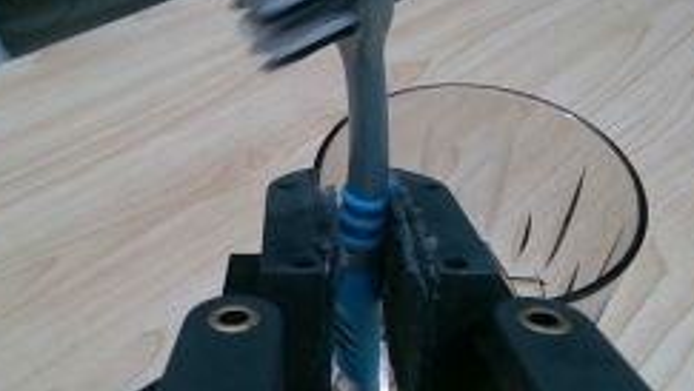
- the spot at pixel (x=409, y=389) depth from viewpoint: 9 cm
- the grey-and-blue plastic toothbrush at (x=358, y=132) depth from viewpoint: 9 cm
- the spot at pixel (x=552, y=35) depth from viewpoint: 39 cm
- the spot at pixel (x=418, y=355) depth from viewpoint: 8 cm
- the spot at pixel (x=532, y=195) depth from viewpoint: 20 cm
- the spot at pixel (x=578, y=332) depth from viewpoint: 7 cm
